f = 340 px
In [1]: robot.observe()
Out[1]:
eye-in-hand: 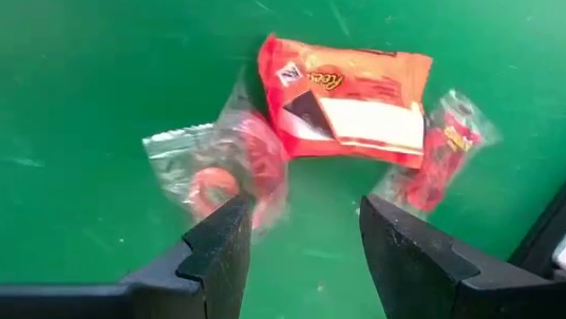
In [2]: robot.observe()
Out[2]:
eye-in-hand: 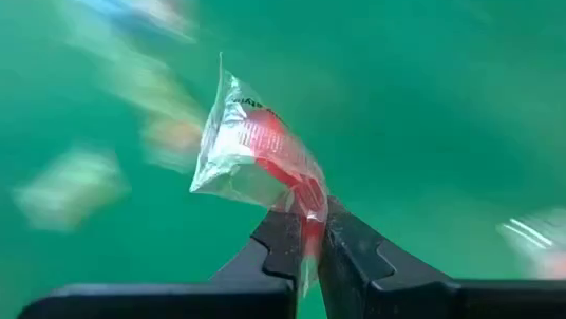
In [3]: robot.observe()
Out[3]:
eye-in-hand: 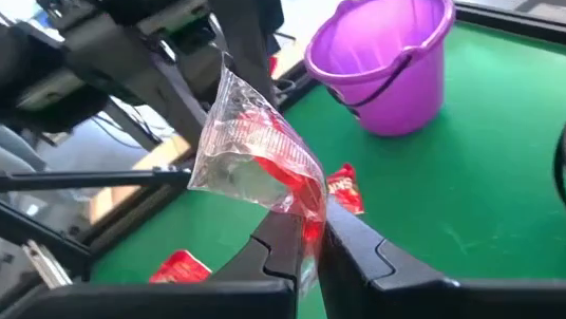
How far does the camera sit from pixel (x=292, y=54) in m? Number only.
0.681
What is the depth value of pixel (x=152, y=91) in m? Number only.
0.141
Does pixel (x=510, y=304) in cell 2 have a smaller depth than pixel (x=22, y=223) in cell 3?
yep
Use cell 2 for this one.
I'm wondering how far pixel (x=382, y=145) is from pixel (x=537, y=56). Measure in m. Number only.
0.075
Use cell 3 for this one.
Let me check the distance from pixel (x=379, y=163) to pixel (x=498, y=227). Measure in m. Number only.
0.150
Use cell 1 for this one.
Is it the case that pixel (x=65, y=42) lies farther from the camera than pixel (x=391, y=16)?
nope
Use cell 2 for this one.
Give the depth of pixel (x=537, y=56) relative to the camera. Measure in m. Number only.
0.145
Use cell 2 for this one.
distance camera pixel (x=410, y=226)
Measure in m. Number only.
0.174
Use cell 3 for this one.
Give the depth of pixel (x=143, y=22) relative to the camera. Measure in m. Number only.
0.153
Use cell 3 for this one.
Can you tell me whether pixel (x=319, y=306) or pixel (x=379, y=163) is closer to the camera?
pixel (x=319, y=306)
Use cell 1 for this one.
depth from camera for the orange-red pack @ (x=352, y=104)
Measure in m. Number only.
0.145
